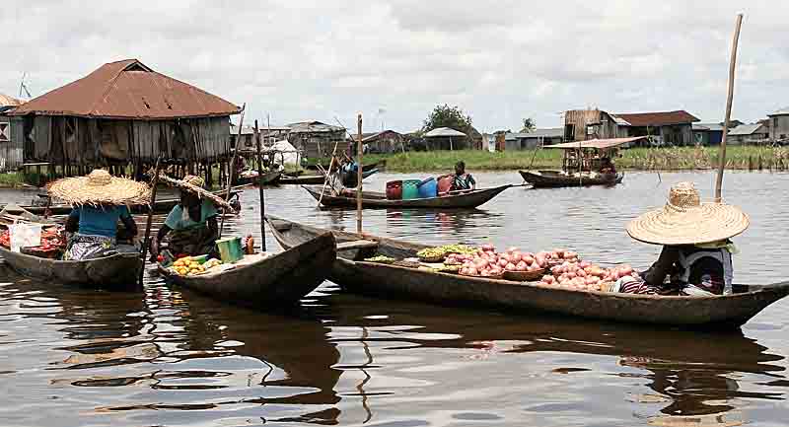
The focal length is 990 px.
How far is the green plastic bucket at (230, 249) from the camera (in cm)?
846.1
